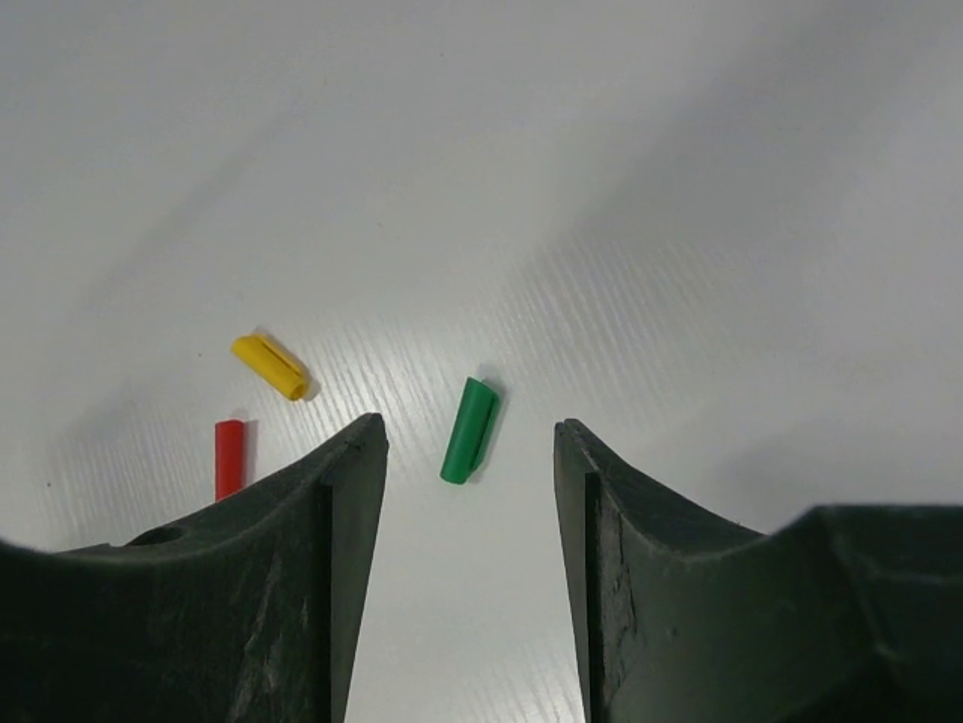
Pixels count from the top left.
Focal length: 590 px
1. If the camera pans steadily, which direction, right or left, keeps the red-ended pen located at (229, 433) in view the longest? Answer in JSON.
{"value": "left"}
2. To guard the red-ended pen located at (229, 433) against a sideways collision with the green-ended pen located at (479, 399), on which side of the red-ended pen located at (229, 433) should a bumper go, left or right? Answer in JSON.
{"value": "right"}
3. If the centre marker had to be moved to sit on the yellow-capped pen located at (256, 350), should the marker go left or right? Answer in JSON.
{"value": "left"}
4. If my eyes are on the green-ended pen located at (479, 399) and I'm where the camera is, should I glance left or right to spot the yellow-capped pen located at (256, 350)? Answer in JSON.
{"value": "left"}
